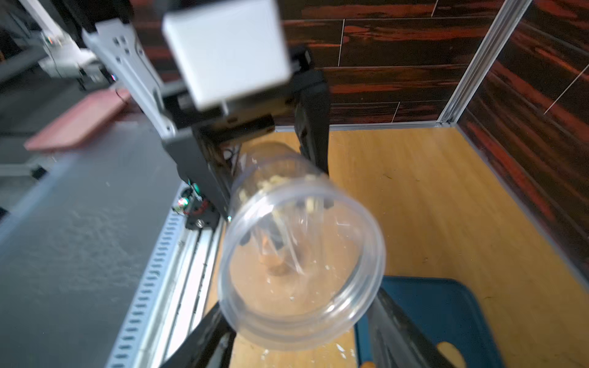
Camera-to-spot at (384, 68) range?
around 61.4 cm
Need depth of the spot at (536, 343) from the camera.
around 33.1 cm
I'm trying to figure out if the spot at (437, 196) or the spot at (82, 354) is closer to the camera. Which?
the spot at (82, 354)
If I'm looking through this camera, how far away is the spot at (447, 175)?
around 55.6 cm
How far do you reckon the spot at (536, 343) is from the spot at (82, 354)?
around 72.8 cm
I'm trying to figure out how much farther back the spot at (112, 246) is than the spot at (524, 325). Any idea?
around 9.3 cm
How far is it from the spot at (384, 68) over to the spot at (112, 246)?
around 80.8 cm
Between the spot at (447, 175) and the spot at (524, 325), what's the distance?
around 32.1 cm
